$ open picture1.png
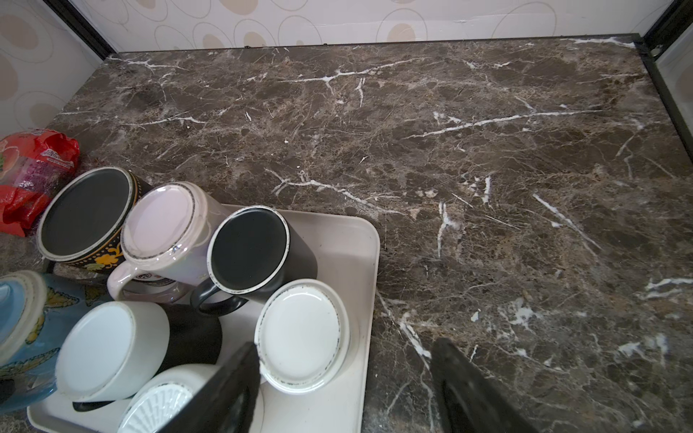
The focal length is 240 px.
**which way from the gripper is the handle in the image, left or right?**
left

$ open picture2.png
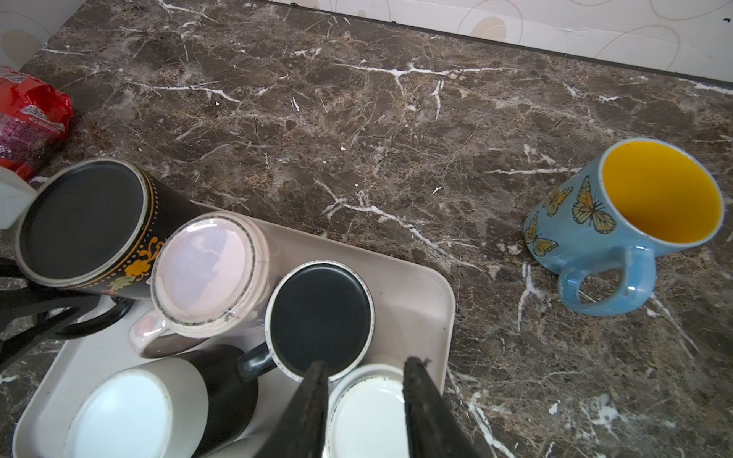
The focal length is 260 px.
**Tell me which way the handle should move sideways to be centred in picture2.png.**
left

